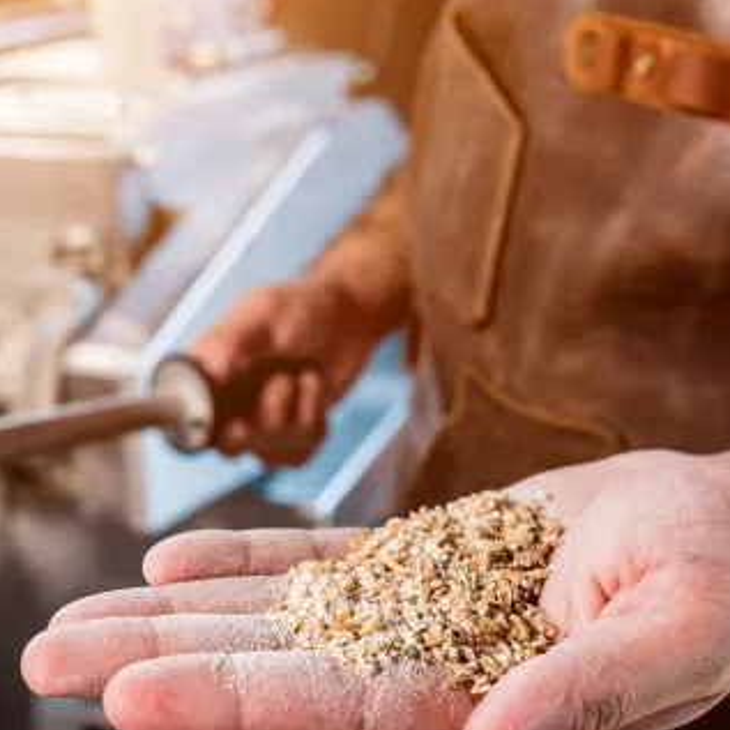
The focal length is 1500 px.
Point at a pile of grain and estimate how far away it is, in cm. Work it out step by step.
Position in the image: (434, 592)
Edge pixels: (279, 622), (549, 567)
Apparent span = √((549 - 279)² + (622 - 567)²) = 276 px
True span ≈ 6.5 cm
Depth = focal length × true span / apparent span = 1500 × 6.5 / 276 = 35.3 cm
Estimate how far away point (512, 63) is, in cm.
42.6
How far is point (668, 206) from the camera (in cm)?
39.5
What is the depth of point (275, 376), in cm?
50.0
